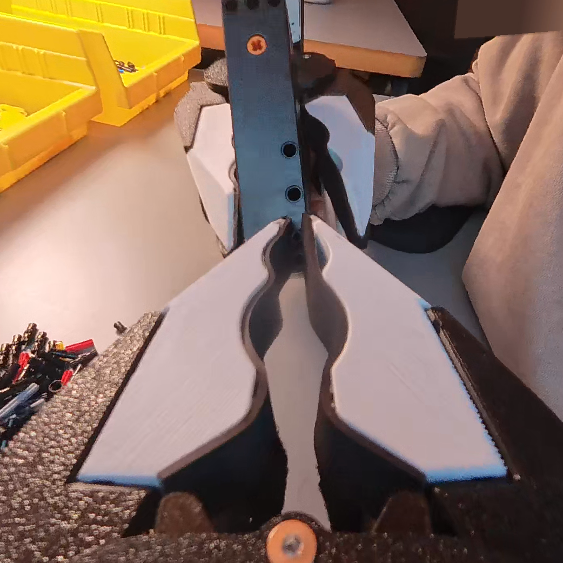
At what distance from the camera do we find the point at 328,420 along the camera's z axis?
0.07 m

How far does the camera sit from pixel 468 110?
0.38m

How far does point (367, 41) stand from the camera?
0.67 metres

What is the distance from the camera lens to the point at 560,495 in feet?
0.20

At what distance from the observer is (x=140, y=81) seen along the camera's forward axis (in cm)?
49.0

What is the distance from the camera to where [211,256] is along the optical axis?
0.36 meters

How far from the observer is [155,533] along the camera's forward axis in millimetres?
61

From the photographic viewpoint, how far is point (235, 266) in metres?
0.11

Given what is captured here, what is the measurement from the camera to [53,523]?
61 millimetres
